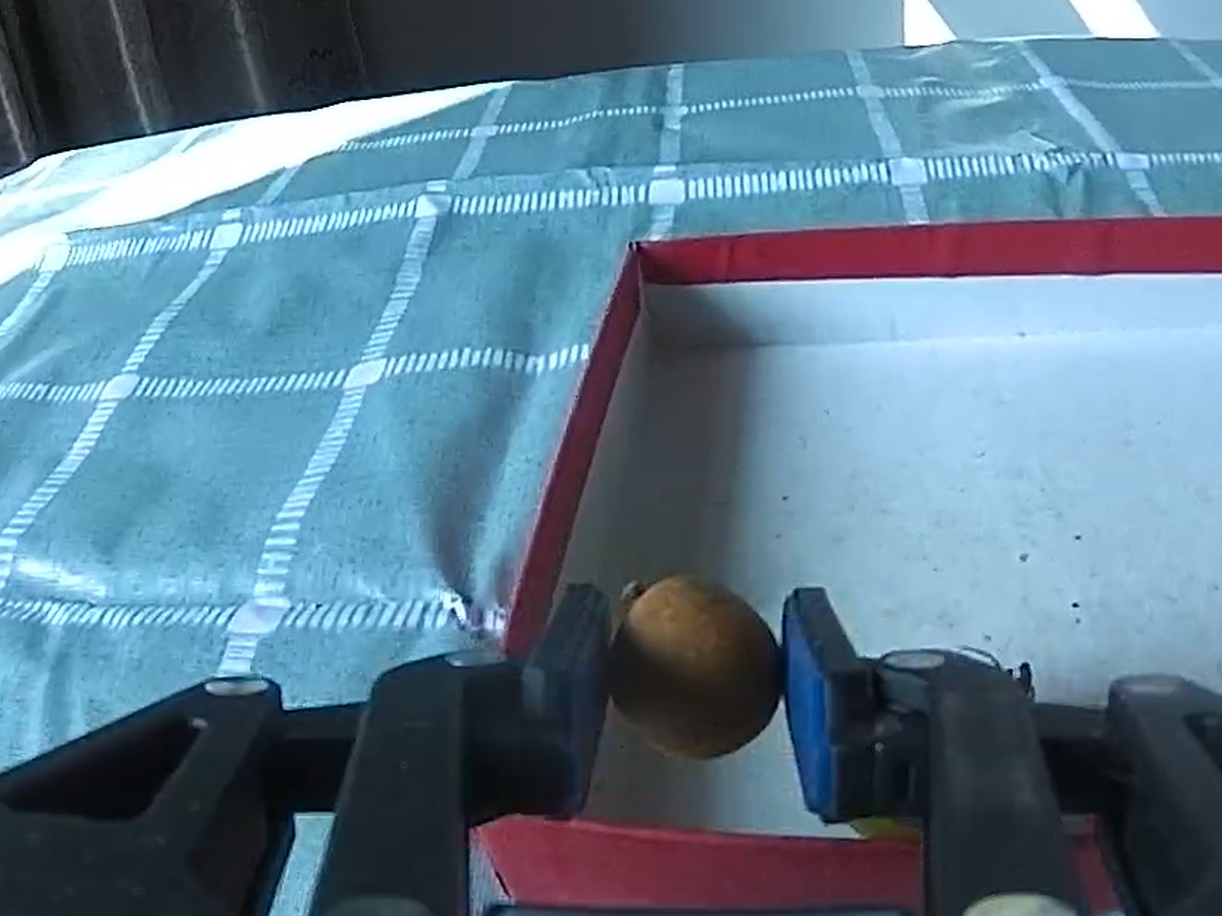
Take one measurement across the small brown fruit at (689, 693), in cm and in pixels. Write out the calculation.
True size: about 2.3 cm
Opposite edges: (671, 754), (720, 589)
Size in pixels = sqrt((720 - 671)^2 + (754 - 589)^2) = 172 px
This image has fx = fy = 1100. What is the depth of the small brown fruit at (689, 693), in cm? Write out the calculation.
Depth = focal length * true size / size in pixels = 1100 * 2.3 / 172 = 14.7 cm
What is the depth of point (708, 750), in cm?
13.7
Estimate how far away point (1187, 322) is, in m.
0.297
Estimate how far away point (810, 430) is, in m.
0.279
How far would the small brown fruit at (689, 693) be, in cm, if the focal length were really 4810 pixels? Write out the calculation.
Depth = focal length * true size / size in pixels = 4810 * 2.3 / 172 = 64.3 cm
